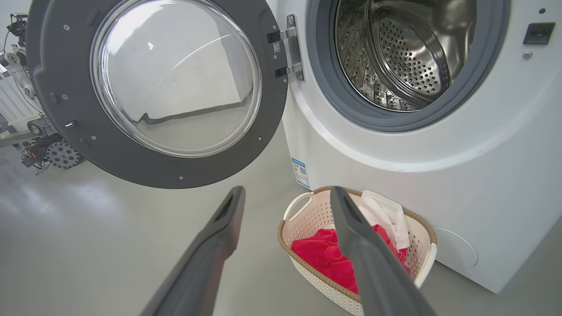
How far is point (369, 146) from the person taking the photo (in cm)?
46.7

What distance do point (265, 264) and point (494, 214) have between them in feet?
1.574

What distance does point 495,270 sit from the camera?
0.354 m

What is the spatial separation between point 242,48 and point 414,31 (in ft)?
1.577

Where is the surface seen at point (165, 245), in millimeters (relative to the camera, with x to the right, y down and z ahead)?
(-373, 288, 694)

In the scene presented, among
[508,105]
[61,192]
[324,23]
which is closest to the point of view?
[508,105]

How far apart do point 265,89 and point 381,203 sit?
362mm

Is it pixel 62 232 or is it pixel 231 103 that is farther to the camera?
pixel 62 232

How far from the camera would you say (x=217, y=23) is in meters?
0.391

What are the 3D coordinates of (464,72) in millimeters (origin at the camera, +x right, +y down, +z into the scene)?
(244, -113, 278)

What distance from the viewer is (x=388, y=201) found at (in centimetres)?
46.2

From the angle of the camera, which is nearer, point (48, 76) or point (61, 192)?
point (48, 76)

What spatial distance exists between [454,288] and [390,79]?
21.42 inches

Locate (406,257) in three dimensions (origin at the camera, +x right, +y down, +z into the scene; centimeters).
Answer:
(25.4, 20.1, 42.7)

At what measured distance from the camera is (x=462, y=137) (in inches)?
12.45

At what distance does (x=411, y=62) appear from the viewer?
60.8cm

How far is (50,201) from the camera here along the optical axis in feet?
3.781

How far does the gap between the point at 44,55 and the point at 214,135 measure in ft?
0.958

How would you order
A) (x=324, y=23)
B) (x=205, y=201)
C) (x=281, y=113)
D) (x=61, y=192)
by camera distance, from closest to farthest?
(x=324, y=23) < (x=281, y=113) < (x=205, y=201) < (x=61, y=192)

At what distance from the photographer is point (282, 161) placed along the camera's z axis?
953 millimetres

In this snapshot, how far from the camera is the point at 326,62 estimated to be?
0.483m

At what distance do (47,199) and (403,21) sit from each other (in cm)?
188.2

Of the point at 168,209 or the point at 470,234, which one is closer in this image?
the point at 470,234
